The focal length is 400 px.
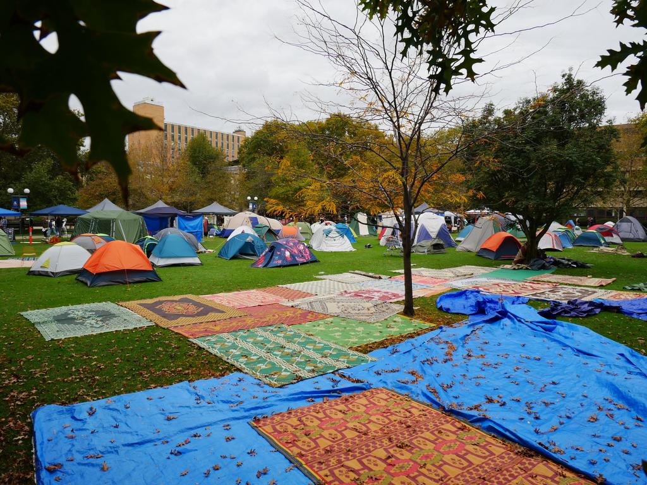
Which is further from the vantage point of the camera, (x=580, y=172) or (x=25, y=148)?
(x=580, y=172)

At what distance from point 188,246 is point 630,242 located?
2612 centimetres

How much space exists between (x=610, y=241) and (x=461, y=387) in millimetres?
24225

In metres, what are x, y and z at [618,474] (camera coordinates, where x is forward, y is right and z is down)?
(2.84, 2.07, 1.63)

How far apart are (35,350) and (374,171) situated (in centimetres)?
622

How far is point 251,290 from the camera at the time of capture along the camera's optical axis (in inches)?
406

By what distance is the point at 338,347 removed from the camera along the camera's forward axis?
5738 millimetres

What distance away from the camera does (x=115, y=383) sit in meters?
4.50

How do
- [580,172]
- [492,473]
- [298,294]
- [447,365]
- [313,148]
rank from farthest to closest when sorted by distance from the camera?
[580,172] → [298,294] → [313,148] → [447,365] → [492,473]

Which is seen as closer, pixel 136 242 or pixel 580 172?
pixel 580 172

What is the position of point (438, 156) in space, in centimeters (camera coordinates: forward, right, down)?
(750, 214, -159)

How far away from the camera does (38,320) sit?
6.98 metres

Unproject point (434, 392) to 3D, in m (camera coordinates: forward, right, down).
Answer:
(4.18, 1.15, 1.55)

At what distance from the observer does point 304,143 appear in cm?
704

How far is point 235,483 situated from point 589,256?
19.0m

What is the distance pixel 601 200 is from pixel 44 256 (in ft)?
58.3

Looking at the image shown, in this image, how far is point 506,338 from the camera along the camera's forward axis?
5.95m

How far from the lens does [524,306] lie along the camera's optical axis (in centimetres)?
731

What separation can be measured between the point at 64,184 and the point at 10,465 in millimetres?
30396

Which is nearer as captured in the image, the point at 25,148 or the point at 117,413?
the point at 25,148

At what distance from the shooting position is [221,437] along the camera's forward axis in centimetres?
329

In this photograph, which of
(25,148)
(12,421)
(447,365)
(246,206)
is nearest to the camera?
(25,148)

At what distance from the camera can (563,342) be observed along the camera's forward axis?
5.57m
